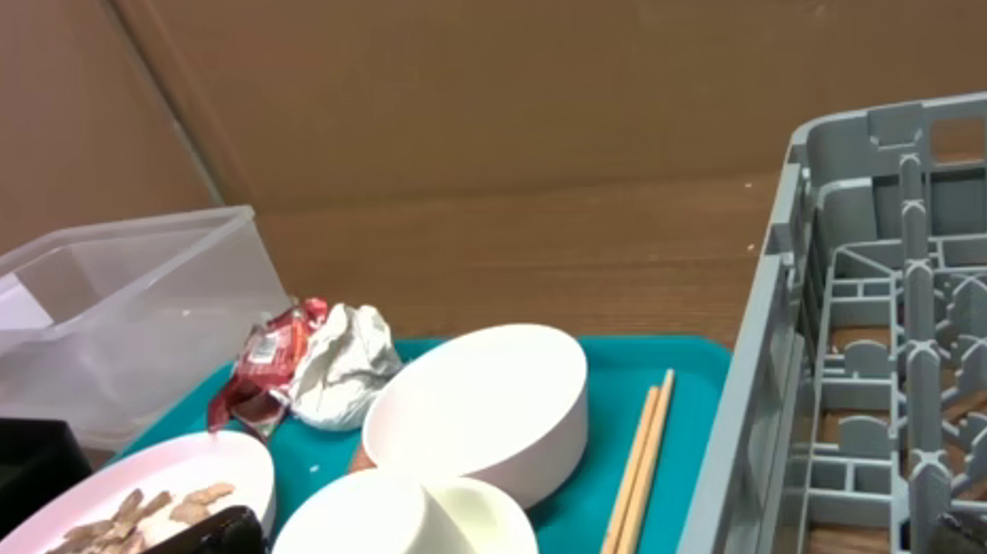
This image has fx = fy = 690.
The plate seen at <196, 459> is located 43.0 centimeters from the end effector's fingertips.
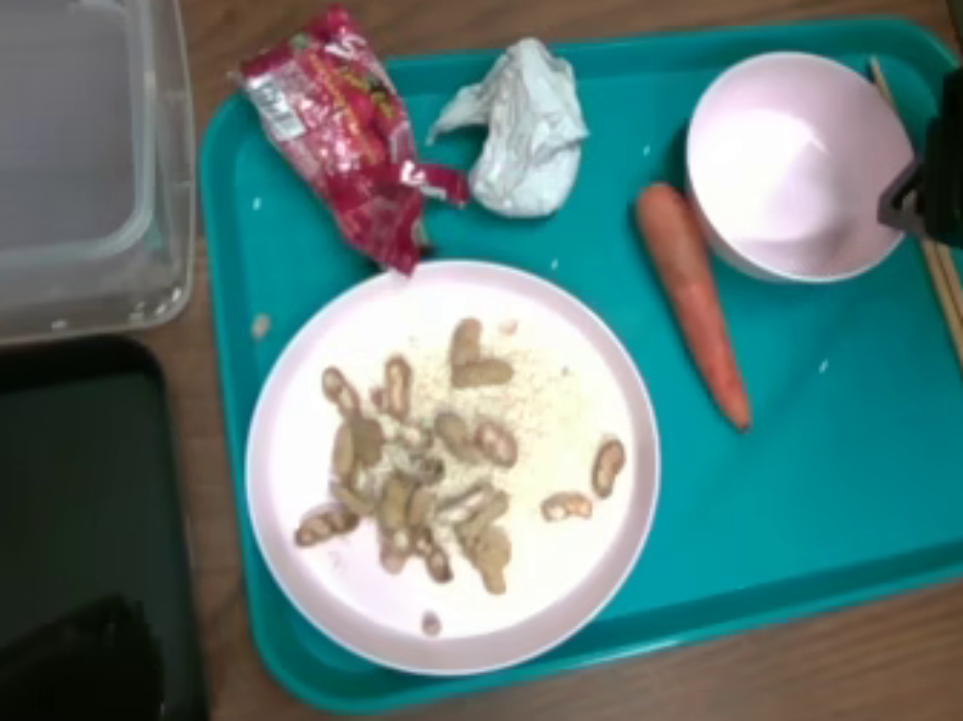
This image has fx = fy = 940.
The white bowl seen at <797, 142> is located 43.1 centimeters from the end effector's fingertips.
